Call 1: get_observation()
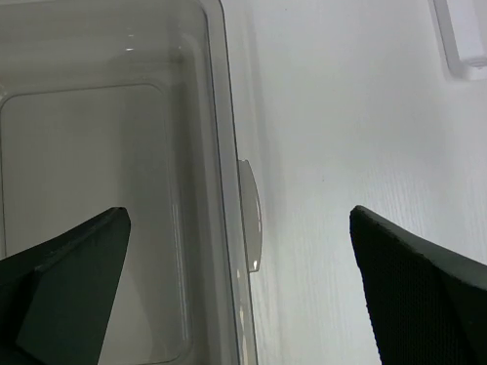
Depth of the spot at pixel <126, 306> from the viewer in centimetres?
38.7
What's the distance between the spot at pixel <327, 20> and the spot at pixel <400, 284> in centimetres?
36.7
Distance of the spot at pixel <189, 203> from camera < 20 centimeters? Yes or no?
no
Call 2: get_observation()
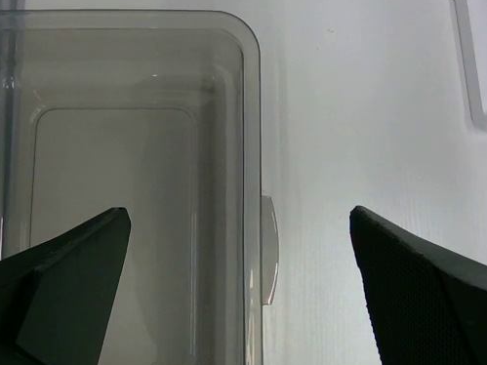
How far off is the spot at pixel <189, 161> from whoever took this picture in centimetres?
41.3
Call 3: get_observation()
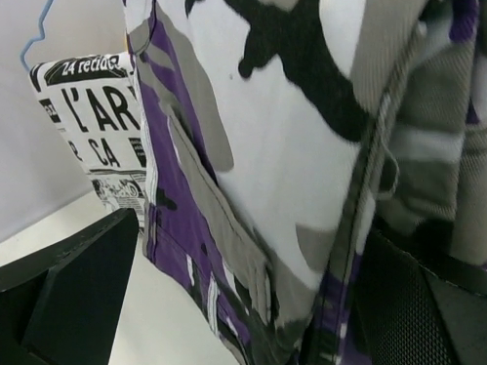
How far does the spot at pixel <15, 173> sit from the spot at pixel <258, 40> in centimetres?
59.0
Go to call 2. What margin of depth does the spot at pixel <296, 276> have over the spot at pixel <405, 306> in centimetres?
30.5
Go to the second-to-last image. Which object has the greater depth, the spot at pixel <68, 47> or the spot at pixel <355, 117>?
spot at pixel <355, 117>
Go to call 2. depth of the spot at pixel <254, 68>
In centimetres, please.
33.3
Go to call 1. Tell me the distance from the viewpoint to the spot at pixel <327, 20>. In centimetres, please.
40.8
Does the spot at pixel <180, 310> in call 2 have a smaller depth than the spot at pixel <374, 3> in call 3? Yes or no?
no
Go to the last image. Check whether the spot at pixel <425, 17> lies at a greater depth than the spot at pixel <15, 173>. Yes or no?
no
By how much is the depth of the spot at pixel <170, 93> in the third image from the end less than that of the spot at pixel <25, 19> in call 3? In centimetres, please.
8.1
